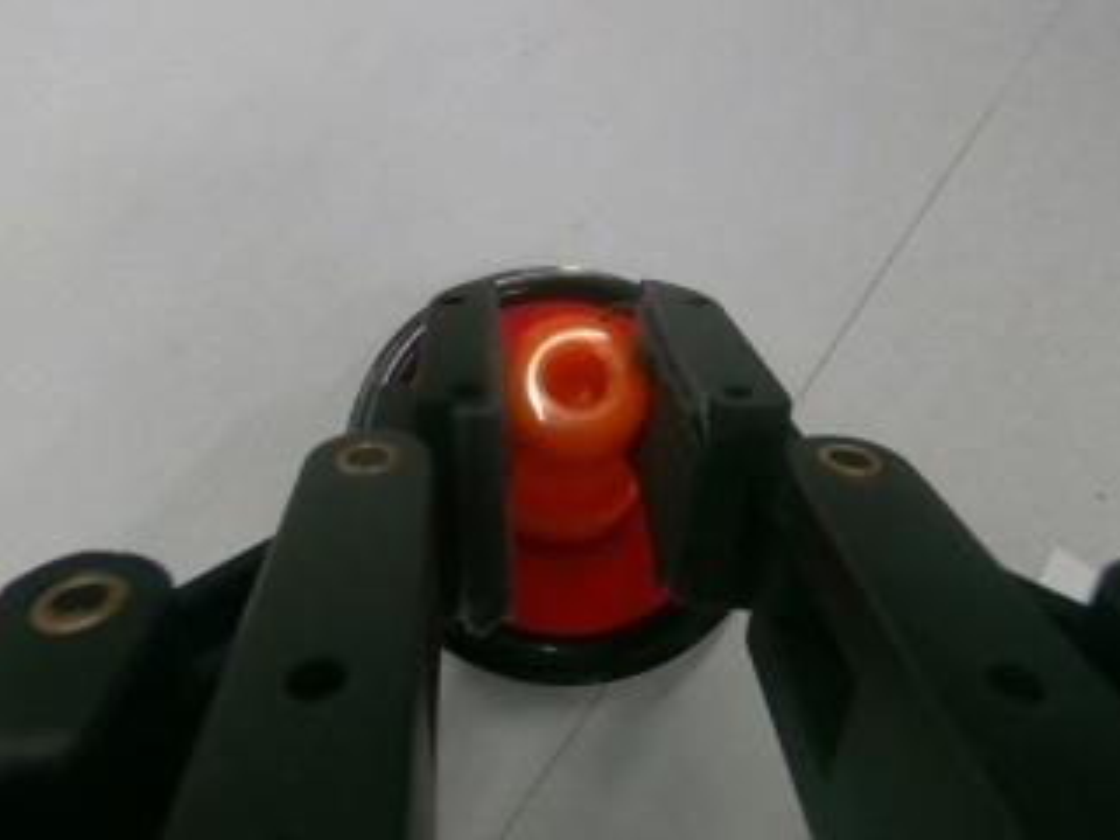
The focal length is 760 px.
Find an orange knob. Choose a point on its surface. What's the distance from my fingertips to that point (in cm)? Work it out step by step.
Where the fingertips would meet: pixel (548, 387), depth ≈ 10.8 cm
Orange knob: pixel (572, 376), depth ≈ 10.4 cm
Forward = object depth - fingertip depth = 10.4 - 10.8 = -0.4 cm
Right of the fingertips ≈ 0.3 cm
Down from the fingertips ≈ -0.1 cm
Total distance = sqrt(forward^2 + right^2 + down^2) = sqrt((-0.4)^2 + 0.3^2 + (-0.1)^2) = 0.5 cm
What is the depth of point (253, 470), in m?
0.13
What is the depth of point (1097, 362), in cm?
14.6
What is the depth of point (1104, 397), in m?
0.14
